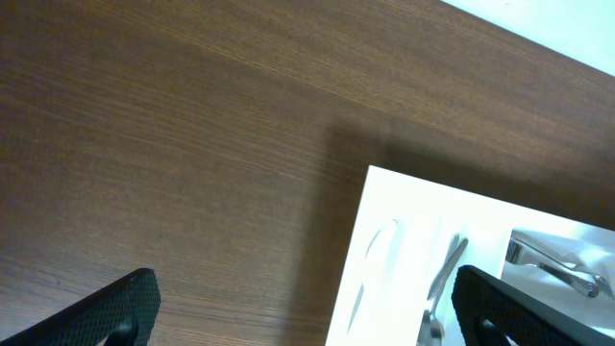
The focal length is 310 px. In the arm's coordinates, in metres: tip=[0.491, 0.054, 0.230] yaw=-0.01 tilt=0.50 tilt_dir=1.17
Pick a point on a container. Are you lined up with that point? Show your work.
Container: at (414, 187)
Where the gripper would land: (262, 205)
Offset right in the picture ≈ 0.148 m
Offset up in the picture ≈ 0.021 m
Picture right, in the arm's axes = (cos(yaw), sin(yaw)) = (cos(-0.01), sin(-0.01)) = (1.000, -0.010)
Picture up, in the arm's axes = (-sin(yaw), cos(yaw)) = (0.010, 1.000)
Move = offset right * picture right + offset up * picture up = 0.148 * (1.000, -0.010) + 0.021 * (0.010, 1.000) = (0.148, 0.020) m
New position = tip + move = (0.491, 0.054) + (0.148, 0.020) = (0.639, 0.074) m
Length of the move = sqrt(0.148^2 + 0.020^2) = 0.149 m
Lined up (within 0.02 m)? 0.149 >= 0.02, so no
